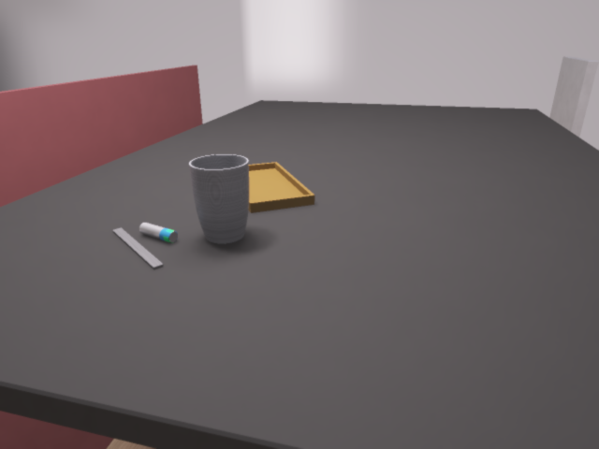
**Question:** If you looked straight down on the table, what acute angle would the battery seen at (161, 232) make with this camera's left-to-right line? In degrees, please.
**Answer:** 31

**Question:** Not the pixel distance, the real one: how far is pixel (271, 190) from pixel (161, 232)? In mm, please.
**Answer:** 205

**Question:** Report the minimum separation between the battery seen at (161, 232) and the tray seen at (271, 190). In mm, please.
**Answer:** 113

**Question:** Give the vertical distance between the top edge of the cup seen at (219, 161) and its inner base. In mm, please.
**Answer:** 89

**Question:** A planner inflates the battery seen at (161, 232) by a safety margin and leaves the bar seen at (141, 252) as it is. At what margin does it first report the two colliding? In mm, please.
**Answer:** 12

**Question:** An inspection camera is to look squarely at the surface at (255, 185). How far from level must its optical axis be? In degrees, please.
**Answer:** 90

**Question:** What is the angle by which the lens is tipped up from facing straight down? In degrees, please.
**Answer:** 66

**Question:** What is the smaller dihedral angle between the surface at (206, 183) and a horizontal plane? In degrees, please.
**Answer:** 89

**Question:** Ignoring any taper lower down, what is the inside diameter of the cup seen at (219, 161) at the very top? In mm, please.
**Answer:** 62

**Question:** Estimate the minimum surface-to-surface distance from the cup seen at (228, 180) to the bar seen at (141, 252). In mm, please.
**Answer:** 64

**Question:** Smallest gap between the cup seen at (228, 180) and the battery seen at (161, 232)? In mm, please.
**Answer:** 28

